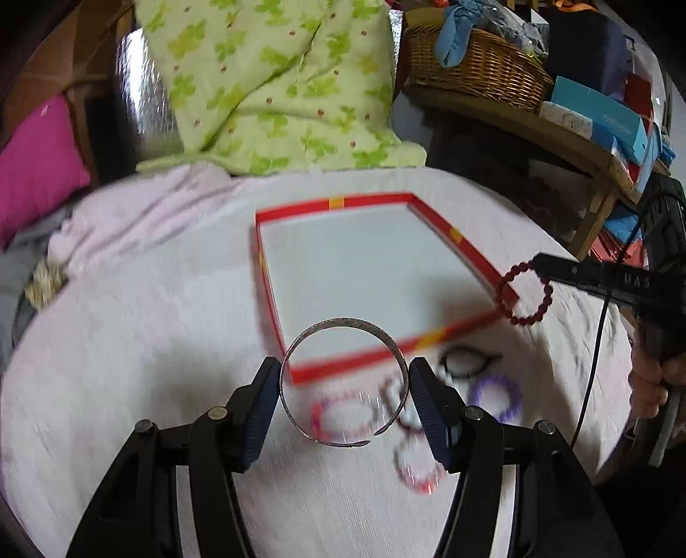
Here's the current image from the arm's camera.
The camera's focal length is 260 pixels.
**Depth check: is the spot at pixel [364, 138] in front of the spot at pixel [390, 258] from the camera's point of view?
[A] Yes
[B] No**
[B]

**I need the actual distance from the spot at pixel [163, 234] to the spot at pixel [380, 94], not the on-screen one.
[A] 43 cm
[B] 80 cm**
[B]

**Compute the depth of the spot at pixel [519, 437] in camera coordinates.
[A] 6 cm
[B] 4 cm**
[A]

